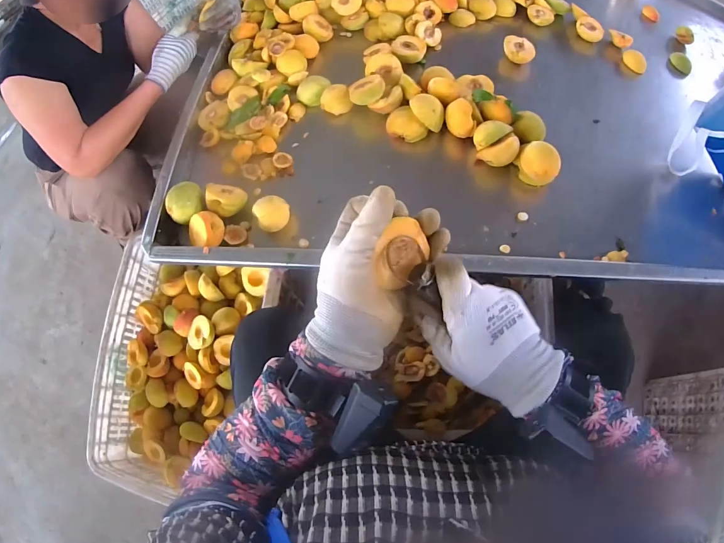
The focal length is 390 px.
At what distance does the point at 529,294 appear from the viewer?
0.666 metres

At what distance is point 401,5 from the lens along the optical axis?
640 millimetres

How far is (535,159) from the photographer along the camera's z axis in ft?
1.617

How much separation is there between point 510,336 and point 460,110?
37.8 centimetres

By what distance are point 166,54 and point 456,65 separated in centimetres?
53.0

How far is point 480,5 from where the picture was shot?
25.43 inches

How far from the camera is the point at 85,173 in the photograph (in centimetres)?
58.3

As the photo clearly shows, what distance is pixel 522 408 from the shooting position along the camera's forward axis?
0.288 m

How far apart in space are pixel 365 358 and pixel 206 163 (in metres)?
0.527

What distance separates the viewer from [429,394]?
60.2 cm

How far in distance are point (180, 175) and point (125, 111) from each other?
0.170 m

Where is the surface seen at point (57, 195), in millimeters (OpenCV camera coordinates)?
(-765, -193, 741)

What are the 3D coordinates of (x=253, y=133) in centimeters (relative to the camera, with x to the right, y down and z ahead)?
(-18.0, -23.1, 60.3)

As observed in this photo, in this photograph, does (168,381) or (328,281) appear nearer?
(328,281)

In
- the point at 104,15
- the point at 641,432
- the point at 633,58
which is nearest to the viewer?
the point at 641,432

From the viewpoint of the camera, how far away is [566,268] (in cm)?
44.1

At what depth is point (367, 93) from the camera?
0.567m

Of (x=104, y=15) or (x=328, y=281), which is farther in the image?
(x=104, y=15)

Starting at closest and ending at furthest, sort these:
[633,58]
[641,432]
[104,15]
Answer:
[641,432] → [104,15] → [633,58]

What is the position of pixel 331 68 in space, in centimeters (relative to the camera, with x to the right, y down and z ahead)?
(-5.8, -40.2, 69.3)

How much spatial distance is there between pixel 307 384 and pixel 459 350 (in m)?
0.121

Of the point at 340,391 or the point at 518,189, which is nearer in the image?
the point at 340,391

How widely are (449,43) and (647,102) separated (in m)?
0.441
